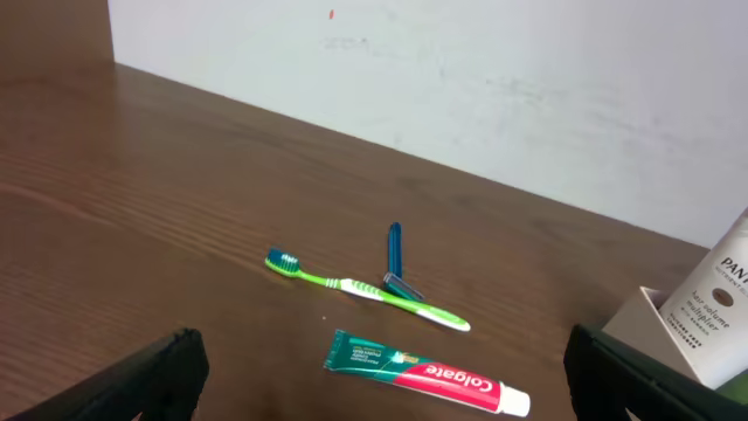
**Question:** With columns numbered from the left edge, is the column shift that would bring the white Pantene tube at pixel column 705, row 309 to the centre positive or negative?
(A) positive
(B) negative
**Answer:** B

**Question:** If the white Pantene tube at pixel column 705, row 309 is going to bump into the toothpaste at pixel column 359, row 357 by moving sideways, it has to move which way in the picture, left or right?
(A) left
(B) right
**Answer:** A

